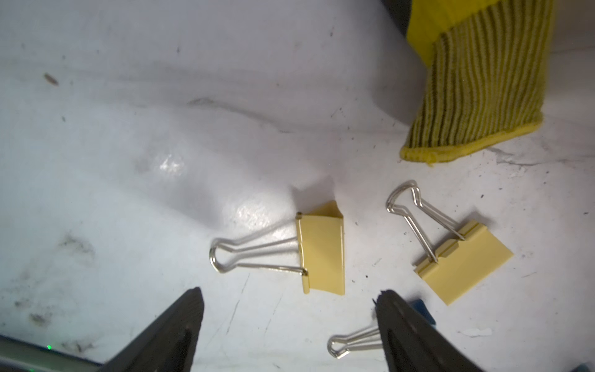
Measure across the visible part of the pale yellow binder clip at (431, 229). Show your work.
Real size: about 8.3 cm
Opposite edges: (395, 190), (480, 280)
Apparent size = sqrt((480 - 395)^2 + (280 - 190)^2) = 124 px
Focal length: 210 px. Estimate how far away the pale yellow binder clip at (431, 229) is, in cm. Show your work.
Depth = focal length * real size / apparent size = 210 * 8.3 / 124 = 14.1 cm
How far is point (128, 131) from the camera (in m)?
0.100
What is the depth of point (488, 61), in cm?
7.6
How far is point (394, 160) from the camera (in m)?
0.121
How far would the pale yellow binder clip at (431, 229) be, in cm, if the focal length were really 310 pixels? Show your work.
Depth = focal length * real size / apparent size = 310 * 8.3 / 124 = 20.8 cm
